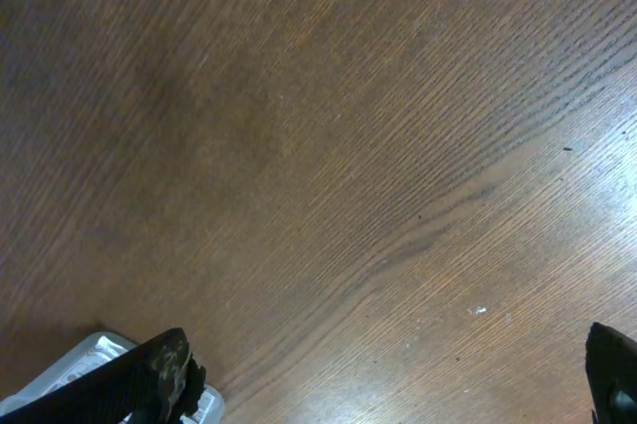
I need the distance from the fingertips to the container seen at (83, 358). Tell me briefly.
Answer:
I estimate 0.257 m.
